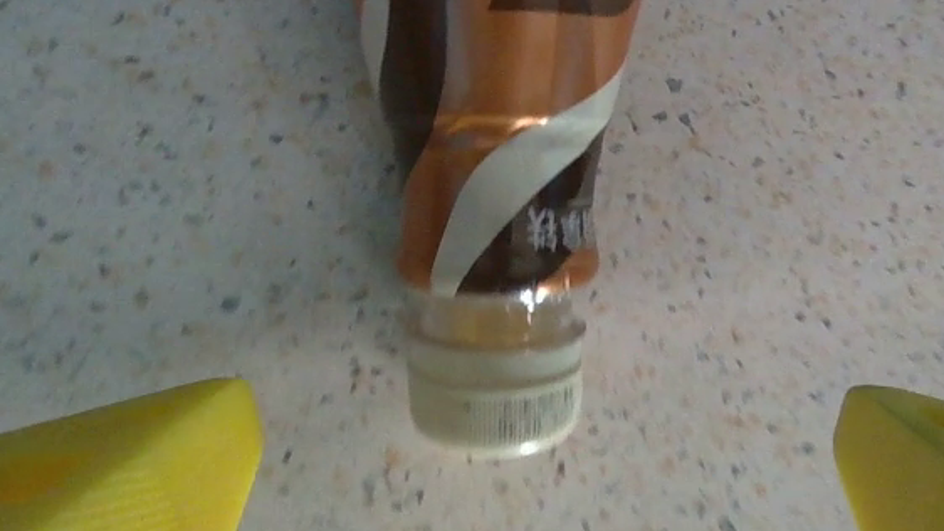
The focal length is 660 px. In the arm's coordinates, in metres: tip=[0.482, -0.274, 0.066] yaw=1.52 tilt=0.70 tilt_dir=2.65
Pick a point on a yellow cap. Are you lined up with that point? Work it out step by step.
Yellow cap: at (482, 404)
Where the gripper would land, going straight down: (512, 397)
Gap right in the picture ≈ -0.005 m
Gap up in the picture ≈ -0.001 m
Picture right, in the arm's axes = (cos(yaw), sin(yaw)) = (cos(1.52), sin(1.52)) = (0.051, 0.999)
Picture up, in the arm's axes = (-sin(yaw), cos(yaw)) = (-0.999, 0.051)
Move = gap right × picture right + gap up × picture up = -0.005 × (0.051, 0.999) + (-0.001) × (-0.999, 0.051) = (0.001, -0.005) m
Goal = tip + move = (0.482, -0.274) + (0.001, -0.005) = (0.483, -0.279) m
Length of the move = √(0.001² + (-0.005)²) = 0.005 m
Lined up (within 0.02 m)? 0.005 < 0.02, so yes
